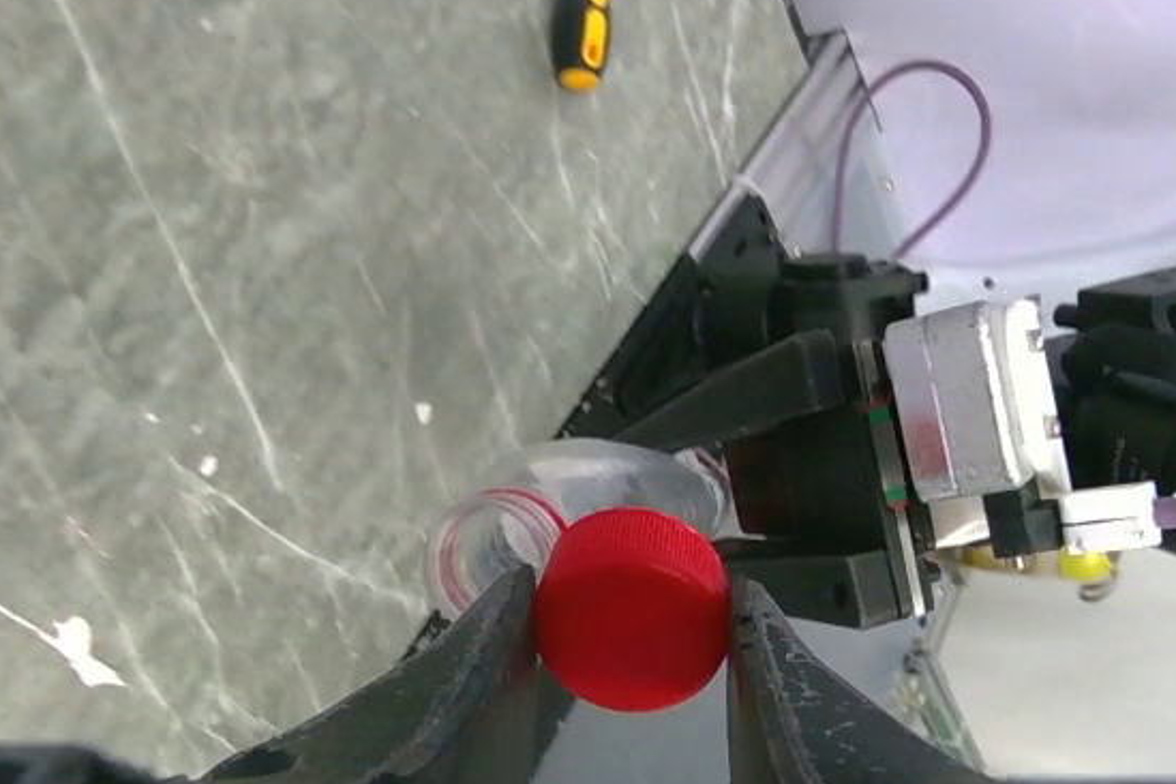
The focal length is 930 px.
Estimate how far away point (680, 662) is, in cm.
14.3
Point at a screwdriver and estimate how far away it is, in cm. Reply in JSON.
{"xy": [577, 41], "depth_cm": 48.2}
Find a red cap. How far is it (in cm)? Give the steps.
Location: (632, 594)
Edges: (632, 508), (632, 712)
Size in the image = 712 - 508 = 204 px
Actual size ≈ 3.2 cm
Depth = focal length * actual size / size in the image = 930 * 3.2 / 204 = 14.6 cm
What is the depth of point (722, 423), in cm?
27.7
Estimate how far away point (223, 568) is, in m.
0.382
